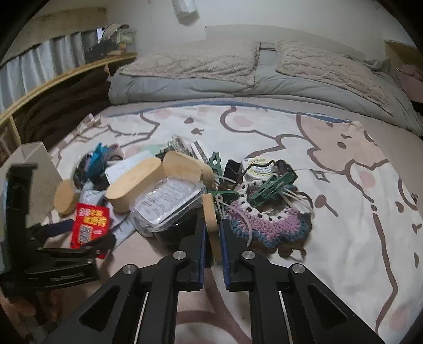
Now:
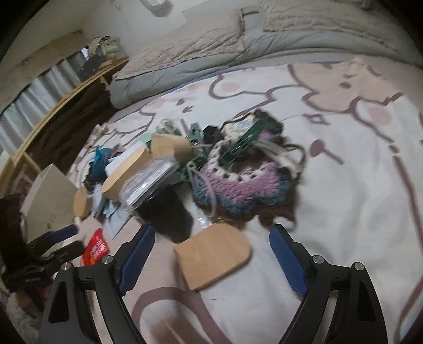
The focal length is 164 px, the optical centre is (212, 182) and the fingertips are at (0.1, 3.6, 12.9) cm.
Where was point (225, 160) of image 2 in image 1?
[256, 202]
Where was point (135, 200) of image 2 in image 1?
[164, 221]
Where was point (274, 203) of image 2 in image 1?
[294, 240]
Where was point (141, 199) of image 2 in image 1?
[170, 222]
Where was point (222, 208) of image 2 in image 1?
[259, 243]
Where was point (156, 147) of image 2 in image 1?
[173, 165]
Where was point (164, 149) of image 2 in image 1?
[184, 171]
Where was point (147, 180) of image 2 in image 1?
[174, 203]
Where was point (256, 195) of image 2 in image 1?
[283, 233]
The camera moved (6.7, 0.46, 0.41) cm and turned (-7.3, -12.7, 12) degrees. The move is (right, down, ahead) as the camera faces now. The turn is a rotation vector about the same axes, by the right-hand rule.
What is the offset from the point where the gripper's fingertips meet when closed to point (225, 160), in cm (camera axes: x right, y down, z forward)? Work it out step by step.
Same point in image 1: (256, 202)
Lens distortion: small
Without the rotation = (256, 202) rotated by (7.3, 12.7, -12) degrees = (299, 167)
Disparity in x = 299 − 225 = 74 px
Pixels from centre = 299 − 212 = 87 px
Depth = (focal length × move right − pixels from centre × move ahead) ÷ disparity = (164 × 6.7 − 87 × 0.41) ÷ 74 = (1098.8 − 35.67) ÷ 74 = 1063.13 ÷ 74 = 14.4 cm
Right of the camera = (x − centre x) × depth ÷ focal length = (225 − 212) × 14.4 ÷ 164 = 1.1 cm
Down from the camera = (y − centre y) × depth ÷ focal length = (160 − 182) × 14.4 ÷ 164 = -1.9 cm
Offset = (right, down, depth) − fingertips = (1.1, -1.9, 14.4) − (0.1, 3.6, 12.9) = (1.0, -5.5, 1.5) cm
Would closing now pinch that exact spot? no
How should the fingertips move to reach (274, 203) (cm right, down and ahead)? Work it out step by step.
Same point in image 1: (294, 240)
Lens distortion: too large to triangulate
Depth by eye ≈ 11.4 cm
Right of the camera ≈ 4.5 cm
Down from the camera ≈ 1.5 cm
Offset = (right, down, depth) − fingertips = (4.5, 1.5, 11.4) − (0.1, 3.6, 12.9) = (4.4, -2.1, -1.5) cm
Would closing now pinch that exact spot? no
